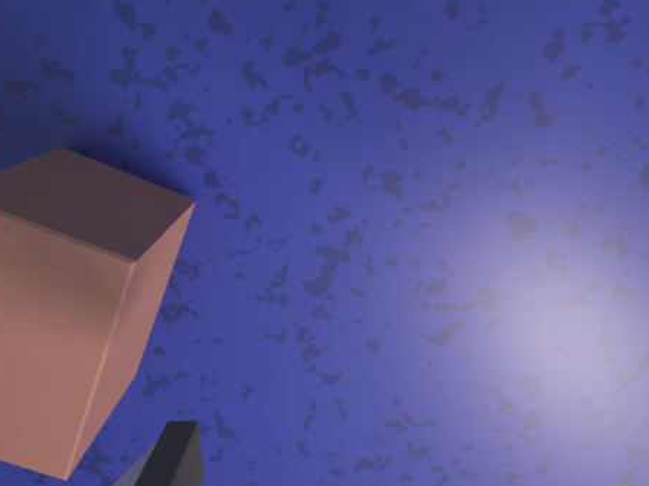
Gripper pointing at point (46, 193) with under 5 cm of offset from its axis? No
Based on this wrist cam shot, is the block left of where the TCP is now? Yes
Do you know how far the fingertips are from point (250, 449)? 9.0 cm
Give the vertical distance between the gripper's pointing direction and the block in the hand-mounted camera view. Up by 1.6 cm
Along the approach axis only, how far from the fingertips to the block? 1.8 cm
